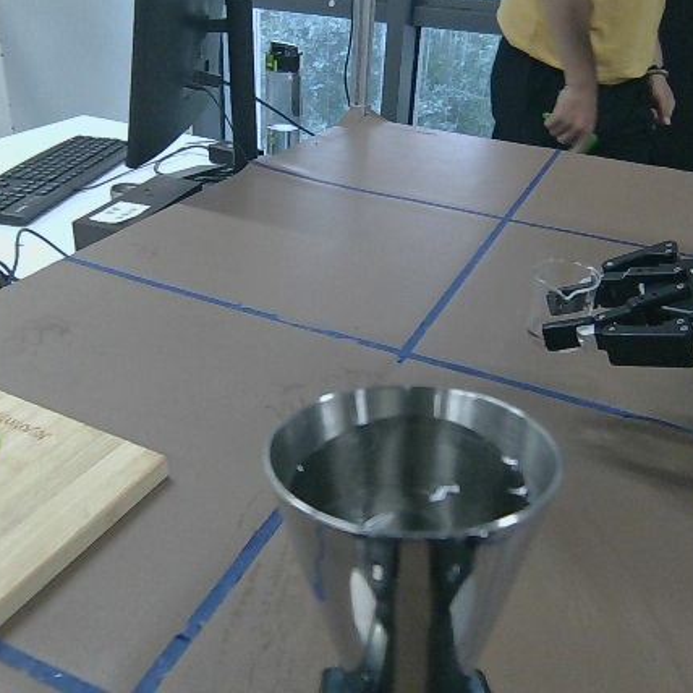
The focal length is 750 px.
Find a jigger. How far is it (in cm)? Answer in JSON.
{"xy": [415, 491], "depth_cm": 20.3}
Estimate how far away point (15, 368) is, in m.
0.63
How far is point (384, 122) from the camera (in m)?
1.46
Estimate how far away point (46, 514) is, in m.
0.46
